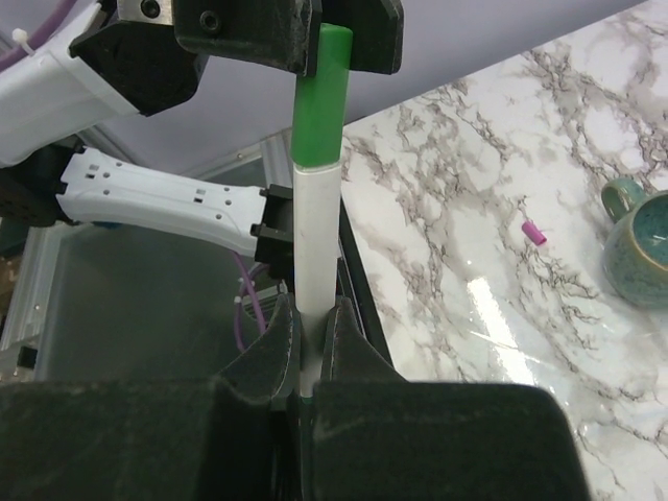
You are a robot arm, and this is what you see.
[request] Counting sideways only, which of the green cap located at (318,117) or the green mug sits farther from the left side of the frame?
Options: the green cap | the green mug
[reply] the green mug
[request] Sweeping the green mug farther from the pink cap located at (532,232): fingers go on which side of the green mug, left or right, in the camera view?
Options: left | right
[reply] left
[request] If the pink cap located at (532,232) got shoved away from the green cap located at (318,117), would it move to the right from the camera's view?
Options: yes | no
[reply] yes
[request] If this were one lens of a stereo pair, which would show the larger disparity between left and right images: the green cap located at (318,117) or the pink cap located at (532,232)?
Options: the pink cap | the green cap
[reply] the green cap
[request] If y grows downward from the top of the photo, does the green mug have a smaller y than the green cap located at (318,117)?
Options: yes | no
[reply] no
